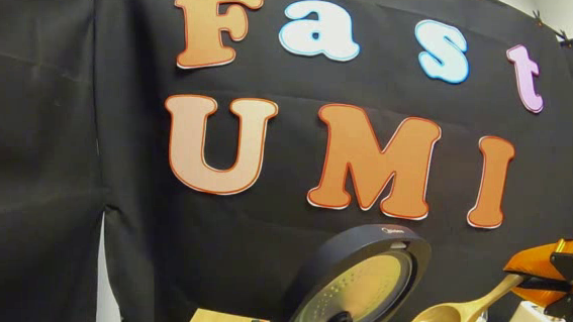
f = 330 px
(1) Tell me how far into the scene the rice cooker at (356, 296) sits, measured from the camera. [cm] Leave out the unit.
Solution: 42.7
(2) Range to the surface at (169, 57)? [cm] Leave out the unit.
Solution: 91.6
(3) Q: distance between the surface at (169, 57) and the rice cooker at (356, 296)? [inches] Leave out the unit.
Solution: 35.1
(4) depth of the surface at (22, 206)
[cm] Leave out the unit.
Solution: 51.8
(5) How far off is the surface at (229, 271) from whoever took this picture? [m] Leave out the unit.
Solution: 0.924
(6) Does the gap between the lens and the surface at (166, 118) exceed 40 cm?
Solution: Yep.
